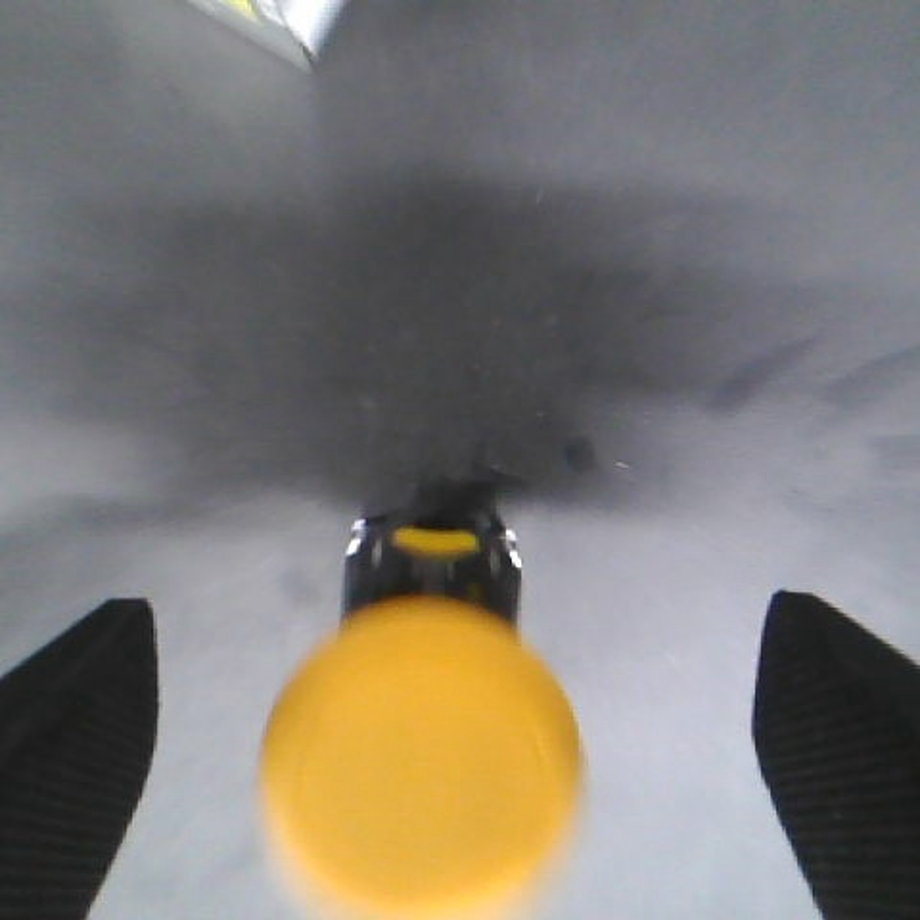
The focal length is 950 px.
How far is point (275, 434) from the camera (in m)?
0.18
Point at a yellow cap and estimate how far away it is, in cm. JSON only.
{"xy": [424, 765], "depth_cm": 10.8}
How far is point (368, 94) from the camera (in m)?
0.18
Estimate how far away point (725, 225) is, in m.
0.18
